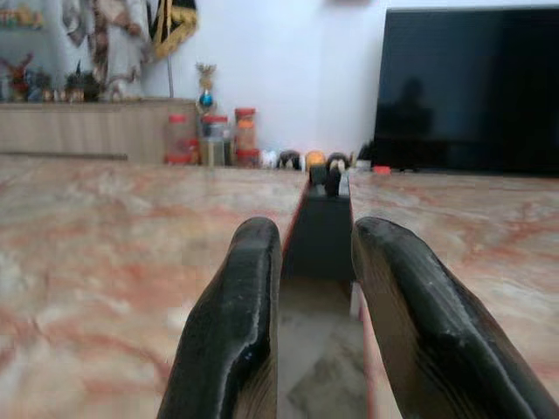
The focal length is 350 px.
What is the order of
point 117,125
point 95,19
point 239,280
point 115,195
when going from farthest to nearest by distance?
point 95,19, point 117,125, point 115,195, point 239,280

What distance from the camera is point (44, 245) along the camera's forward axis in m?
0.48

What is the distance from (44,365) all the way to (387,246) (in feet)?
0.99

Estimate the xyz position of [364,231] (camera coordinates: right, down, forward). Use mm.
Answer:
(23, 6, 94)

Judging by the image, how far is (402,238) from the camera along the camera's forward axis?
0.08 meters

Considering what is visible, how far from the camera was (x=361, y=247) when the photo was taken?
96 millimetres

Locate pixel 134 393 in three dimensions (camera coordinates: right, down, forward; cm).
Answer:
(-10.1, 12.9, 24.7)

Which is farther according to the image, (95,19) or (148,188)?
(95,19)

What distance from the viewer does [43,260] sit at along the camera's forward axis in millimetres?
438

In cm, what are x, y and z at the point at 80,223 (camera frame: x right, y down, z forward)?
(-31.5, 2.3, 56.2)

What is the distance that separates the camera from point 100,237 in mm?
506

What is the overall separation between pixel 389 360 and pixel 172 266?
37.9cm

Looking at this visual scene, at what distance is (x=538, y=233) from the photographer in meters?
0.54

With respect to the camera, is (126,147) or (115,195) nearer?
(115,195)

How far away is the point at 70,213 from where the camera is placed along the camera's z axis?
60.7cm

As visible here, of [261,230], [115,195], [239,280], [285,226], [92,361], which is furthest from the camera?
[115,195]

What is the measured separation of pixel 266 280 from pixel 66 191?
2.637ft

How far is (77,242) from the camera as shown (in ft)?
1.61

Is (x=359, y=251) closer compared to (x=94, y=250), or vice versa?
(x=359, y=251)

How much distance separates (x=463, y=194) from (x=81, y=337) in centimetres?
76.0

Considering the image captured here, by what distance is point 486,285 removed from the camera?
389 millimetres

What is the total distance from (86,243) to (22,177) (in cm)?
54.0

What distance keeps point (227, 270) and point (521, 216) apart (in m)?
0.69
